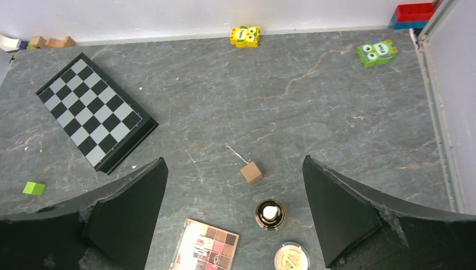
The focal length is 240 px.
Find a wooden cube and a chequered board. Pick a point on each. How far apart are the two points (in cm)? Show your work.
Wooden cube: at (250, 171), depth ≈ 45.2 cm
Chequered board: at (98, 118), depth ≈ 55.2 cm
Difference across the image ≈ 35.8 cm
Depth difference = 55.2 − 45.2 = 10.0 cm
Distance = √(difference across the image² + depth difference²) = √(35.8² + 10.0²) = 37.2 cm
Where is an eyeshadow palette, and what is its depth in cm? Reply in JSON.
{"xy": [207, 243], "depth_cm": 44.0}
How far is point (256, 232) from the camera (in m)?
0.439
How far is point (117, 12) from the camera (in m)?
0.623
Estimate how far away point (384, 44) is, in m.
0.513
